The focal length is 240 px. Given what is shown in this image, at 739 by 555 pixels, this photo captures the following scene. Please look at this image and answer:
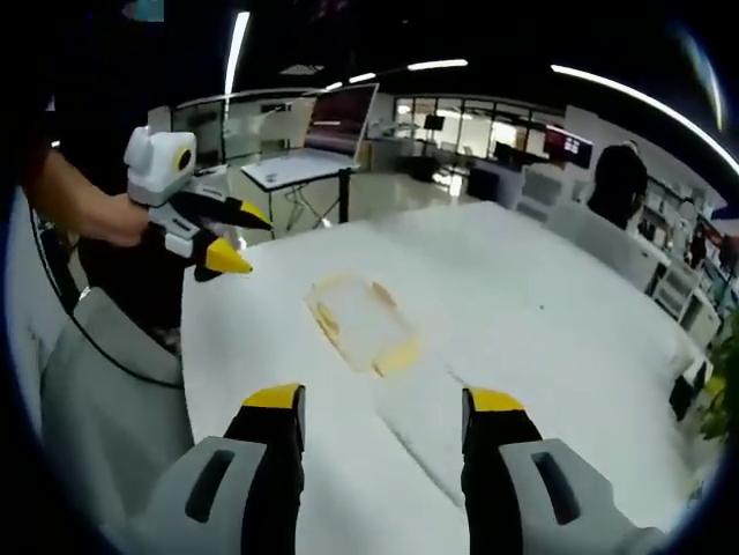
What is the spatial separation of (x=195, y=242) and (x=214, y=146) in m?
5.603

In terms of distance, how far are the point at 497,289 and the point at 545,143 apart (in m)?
3.148

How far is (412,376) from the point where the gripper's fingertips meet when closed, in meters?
0.171

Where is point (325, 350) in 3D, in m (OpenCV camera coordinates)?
(-0.070, 0.091, 0.307)

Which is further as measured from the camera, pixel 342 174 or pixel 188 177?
pixel 342 174

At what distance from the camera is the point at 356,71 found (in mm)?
3924

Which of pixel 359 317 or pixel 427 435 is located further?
pixel 359 317

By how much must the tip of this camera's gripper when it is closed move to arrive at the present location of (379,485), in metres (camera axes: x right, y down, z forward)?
(-0.010, 0.138, 0.046)

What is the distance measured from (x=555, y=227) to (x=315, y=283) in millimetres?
1004

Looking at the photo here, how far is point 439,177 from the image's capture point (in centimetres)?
453.7

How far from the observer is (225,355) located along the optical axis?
27.8 centimetres

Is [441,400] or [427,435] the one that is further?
[441,400]

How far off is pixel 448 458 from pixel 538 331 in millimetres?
277

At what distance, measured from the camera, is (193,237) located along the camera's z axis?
18.4 cm

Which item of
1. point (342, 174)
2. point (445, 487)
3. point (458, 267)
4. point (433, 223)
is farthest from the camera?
point (433, 223)

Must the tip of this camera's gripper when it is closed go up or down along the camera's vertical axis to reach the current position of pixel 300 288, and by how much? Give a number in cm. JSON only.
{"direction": "up", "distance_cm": 4.3}

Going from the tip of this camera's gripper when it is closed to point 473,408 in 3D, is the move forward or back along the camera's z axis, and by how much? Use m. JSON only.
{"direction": "back", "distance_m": 0.047}

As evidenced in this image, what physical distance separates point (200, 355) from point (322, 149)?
68.5 centimetres

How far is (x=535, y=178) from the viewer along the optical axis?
1846 mm

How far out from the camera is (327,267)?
0.470m

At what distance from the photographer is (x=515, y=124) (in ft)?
12.398

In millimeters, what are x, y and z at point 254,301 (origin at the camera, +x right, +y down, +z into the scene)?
(-206, 33, 371)

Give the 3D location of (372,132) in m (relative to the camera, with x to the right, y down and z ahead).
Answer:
(-0.134, -3.308, 4.740)

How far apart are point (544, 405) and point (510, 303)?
8.51 inches

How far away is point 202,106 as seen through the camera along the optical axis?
307.1cm

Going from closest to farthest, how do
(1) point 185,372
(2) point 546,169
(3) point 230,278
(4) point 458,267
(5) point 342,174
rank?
(1) point 185,372, (3) point 230,278, (4) point 458,267, (5) point 342,174, (2) point 546,169

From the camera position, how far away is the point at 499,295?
434 mm
